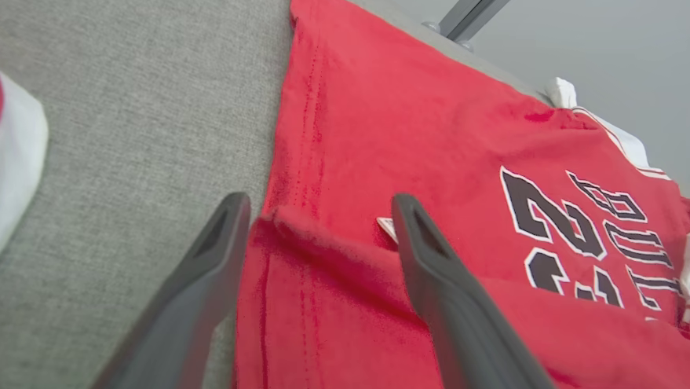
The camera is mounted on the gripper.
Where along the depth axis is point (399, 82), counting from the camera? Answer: approx. 8.9in
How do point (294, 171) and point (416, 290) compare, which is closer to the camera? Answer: point (416, 290)
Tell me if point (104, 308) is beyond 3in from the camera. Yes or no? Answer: yes
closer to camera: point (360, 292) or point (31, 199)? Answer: point (31, 199)
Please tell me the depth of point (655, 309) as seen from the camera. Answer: approx. 9.3in
